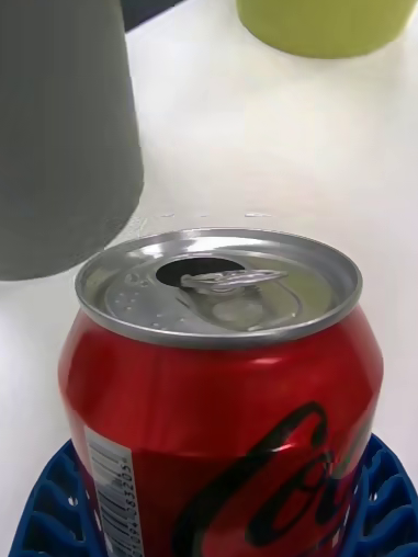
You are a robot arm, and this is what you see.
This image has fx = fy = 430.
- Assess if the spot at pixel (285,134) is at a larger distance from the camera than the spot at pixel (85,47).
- yes
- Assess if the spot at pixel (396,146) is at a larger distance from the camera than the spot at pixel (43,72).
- yes
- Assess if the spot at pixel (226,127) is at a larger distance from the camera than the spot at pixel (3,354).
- yes
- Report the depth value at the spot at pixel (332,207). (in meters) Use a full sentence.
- In camera coordinates, the spot at pixel (332,207) has a depth of 0.298 m.
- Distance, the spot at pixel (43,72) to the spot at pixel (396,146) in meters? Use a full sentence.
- The spot at pixel (396,146) lies at a distance from the spot at pixel (43,72) of about 0.257 m.
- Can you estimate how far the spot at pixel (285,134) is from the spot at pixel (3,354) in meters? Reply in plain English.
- Straight-line distance, the spot at pixel (3,354) to the spot at pixel (285,134): 0.250 m.
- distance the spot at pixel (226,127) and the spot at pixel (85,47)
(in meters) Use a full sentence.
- Going straight from the spot at pixel (226,127) to the spot at pixel (85,47) covers 0.169 m.
